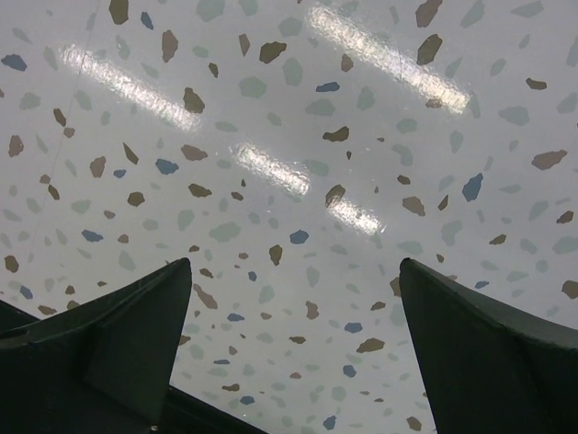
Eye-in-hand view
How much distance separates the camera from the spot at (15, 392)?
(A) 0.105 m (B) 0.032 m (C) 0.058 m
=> C
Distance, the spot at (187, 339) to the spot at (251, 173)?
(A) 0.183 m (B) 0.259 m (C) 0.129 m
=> A
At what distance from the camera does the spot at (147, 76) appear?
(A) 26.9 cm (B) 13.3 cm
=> A
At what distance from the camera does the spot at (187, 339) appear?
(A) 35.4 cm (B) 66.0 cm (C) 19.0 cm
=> A
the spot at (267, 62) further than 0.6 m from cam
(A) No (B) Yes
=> A
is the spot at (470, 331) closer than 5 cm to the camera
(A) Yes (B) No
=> B
